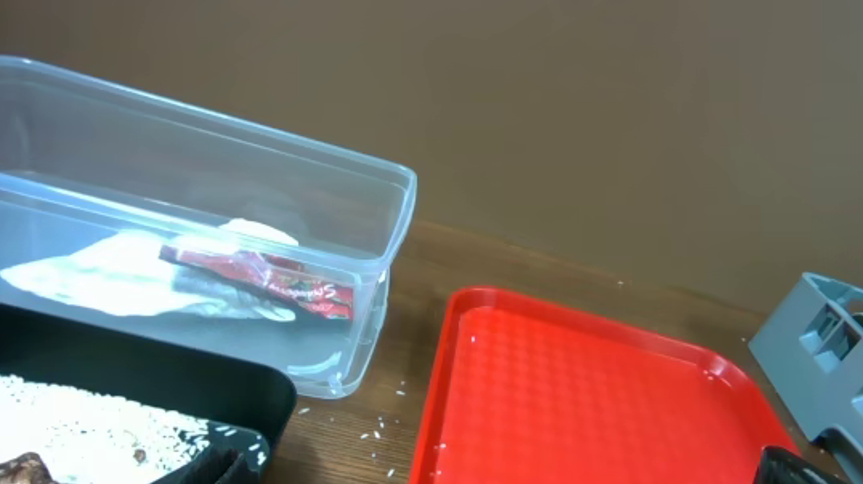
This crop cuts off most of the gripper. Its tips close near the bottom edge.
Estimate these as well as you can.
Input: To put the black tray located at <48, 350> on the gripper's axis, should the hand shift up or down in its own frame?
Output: You'd move down.
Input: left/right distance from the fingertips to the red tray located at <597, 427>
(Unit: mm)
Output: Should be 70 mm to the right.
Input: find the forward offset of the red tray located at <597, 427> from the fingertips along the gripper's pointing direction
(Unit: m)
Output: The red tray located at <597, 427>: 0.233 m.
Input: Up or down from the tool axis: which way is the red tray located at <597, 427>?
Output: It's down in the gripper's frame.
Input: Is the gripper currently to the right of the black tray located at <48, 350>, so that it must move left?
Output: yes
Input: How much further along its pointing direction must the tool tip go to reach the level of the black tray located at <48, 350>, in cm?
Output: Approximately 15.8 cm.
